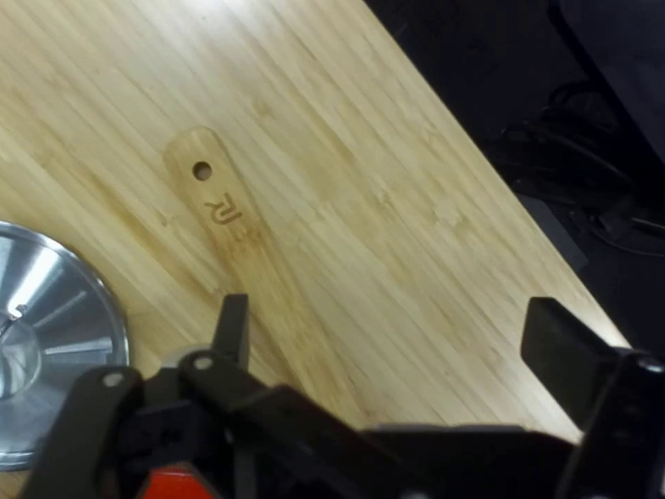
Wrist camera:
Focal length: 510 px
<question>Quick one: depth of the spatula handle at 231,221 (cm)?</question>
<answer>Around 21.0 cm.</answer>
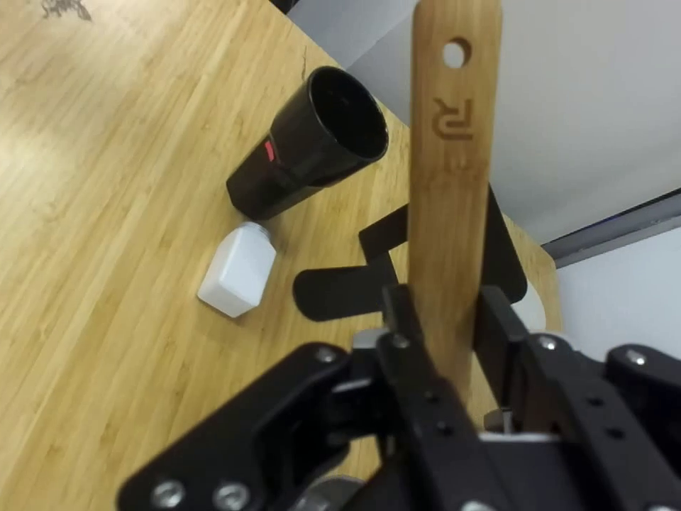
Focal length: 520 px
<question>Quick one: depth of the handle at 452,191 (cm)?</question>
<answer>Around 15.0 cm.</answer>
